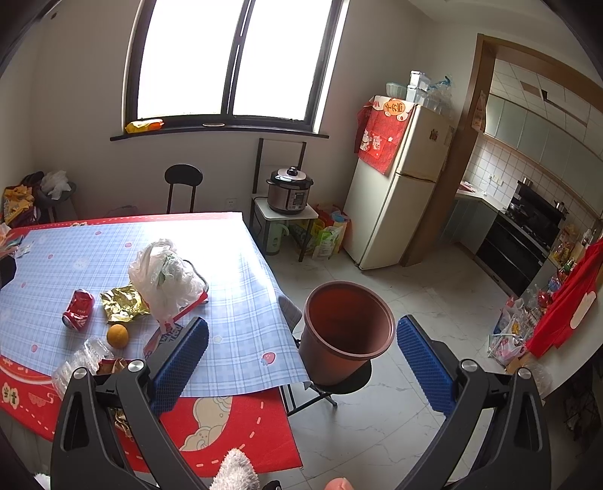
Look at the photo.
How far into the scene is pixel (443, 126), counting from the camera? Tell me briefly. The camera depth at pixel (443, 126) is 1.22 m.
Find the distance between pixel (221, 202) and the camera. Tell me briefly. Along the camera's viewing axis, pixel (221, 202) is 1.66 m out.
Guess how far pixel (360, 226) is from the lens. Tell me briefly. The camera depth at pixel (360, 226) is 1.81 m.
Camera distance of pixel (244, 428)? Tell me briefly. The camera is separated from pixel (244, 428) by 0.30 m.
